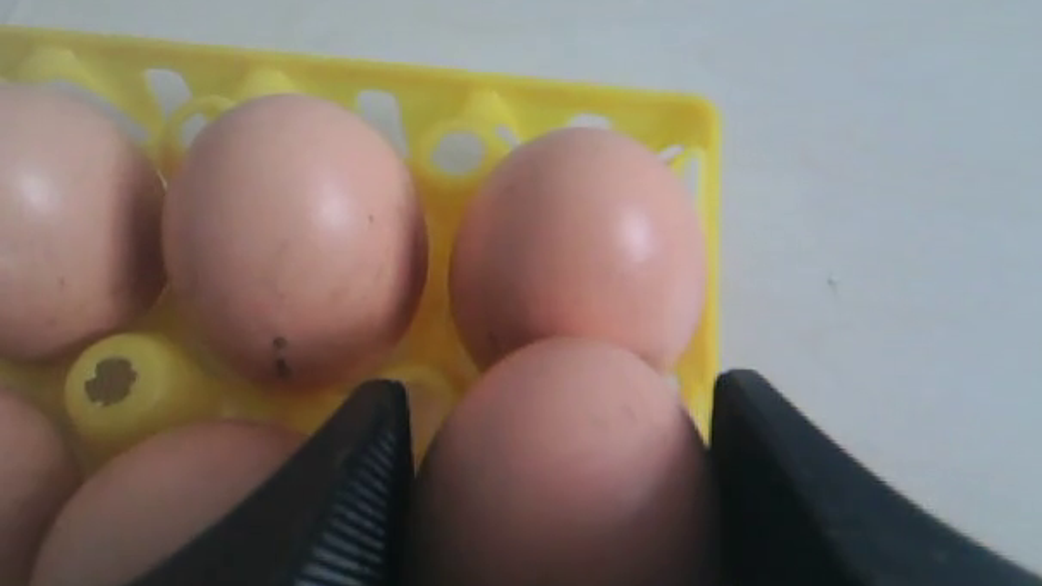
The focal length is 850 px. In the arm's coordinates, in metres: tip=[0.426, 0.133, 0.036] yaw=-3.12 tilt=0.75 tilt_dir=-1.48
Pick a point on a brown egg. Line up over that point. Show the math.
Brown egg: pixel (561, 511)
Going straight down, the gripper lands at: (558, 440)
Gap right in the picture ~ 0.001 m
Gap up in the picture ~ -0.010 m
Picture right, in the arm's axes = (cos(yaw), sin(yaw)) = (cos(-3.12), sin(-3.12)) = (-1.000, -0.022)
Picture up, in the arm's axes = (-sin(yaw), cos(yaw)) = (0.022, -1.000)
Move = gap right * picture right + gap up * picture up = 0.001 * (-1.000, -0.022) + (-0.010) * (0.022, -1.000) = (-0.001, 0.010) m
New position = tip + move = (0.426, 0.133) + (-0.001, 0.010) = (0.425, 0.143) m
Distance to move = sqrt((-0.001)**2 + 0.010**2) = 0.010 m
Lined up already (within 0.02 m)? 0.010 < 0.02, so yes
